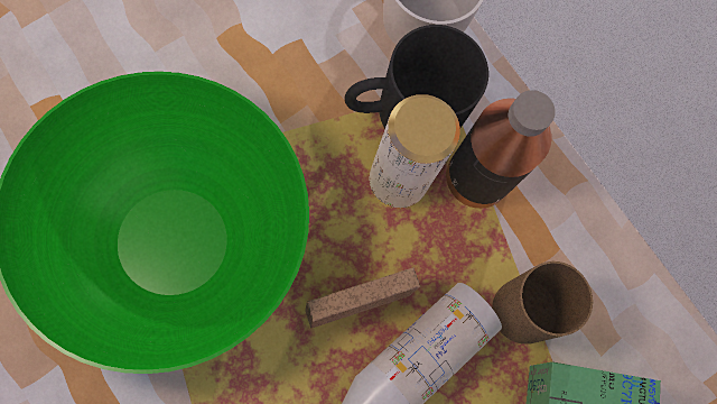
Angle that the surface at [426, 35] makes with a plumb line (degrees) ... 1
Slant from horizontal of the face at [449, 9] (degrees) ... 1
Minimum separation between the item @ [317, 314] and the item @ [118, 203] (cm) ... 2.5
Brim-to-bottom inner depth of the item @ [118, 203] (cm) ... 9.3
